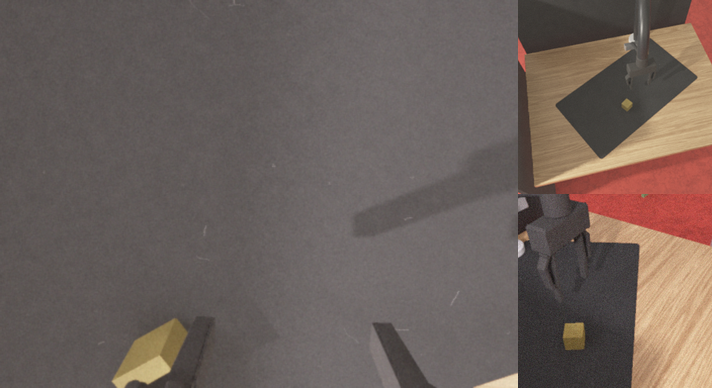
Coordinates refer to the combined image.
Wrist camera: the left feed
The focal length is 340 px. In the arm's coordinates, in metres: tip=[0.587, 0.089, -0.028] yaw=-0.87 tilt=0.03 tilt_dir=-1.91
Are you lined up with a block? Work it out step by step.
Block: at (152, 355)
Going straight down, the gripper lands at: (287, 274)
Error right in the picture ≈ -0.082 m
Error up in the picture ≈ -0.040 m
Picture right, in the arm's axes = (cos(yaw), sin(yaw)) = (cos(-0.87), sin(-0.87)) = (0.645, -0.764)
Picture up, in the arm's axes = (-sin(yaw), cos(yaw)) = (0.764, 0.645)
Move = error right × picture right + error up × picture up = -0.082 × (0.645, -0.764) + (-0.040) × (0.764, 0.645) = (-0.083, 0.037) m
Goal = tip + move = (0.587, 0.089) + (-0.083, 0.037) = (0.504, 0.126) m
Length of the move = √((-0.083)² + 0.037²) = 0.091 m
Lined up (within 0.02 m)? 0.091 ≥ 0.02, so no
